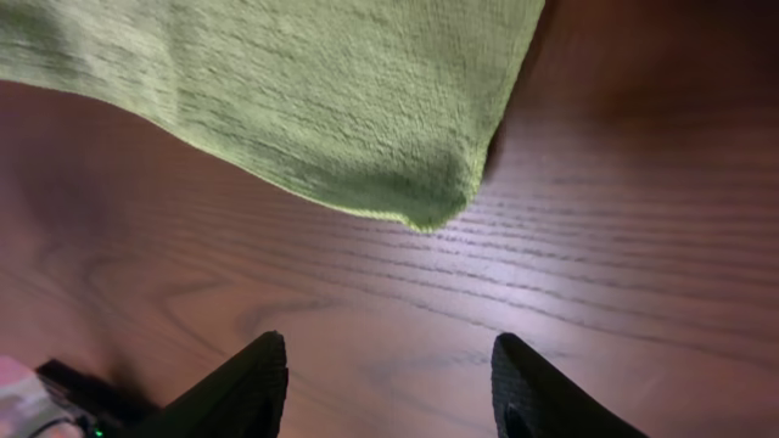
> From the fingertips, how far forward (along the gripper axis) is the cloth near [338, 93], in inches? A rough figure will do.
3 inches
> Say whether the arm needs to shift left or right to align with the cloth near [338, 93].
left
